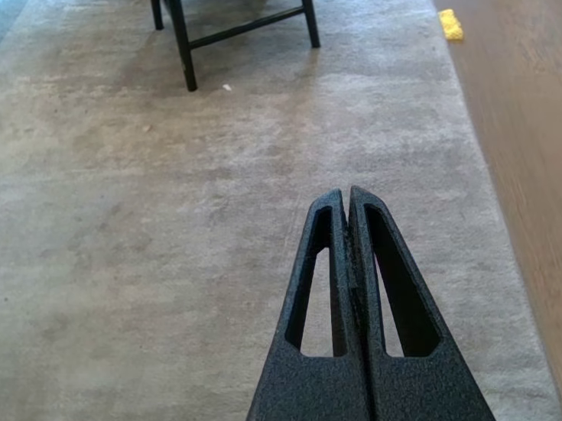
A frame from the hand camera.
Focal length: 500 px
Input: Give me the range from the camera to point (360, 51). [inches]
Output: approximately 57.8 in
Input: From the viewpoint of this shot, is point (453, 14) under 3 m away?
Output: yes
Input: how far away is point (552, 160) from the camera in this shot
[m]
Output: approximately 1.128 m
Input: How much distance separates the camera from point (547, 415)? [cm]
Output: approximately 76.7 cm
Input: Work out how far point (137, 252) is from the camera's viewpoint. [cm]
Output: approximately 108.4 cm
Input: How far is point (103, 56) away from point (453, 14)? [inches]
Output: approximately 43.4 in
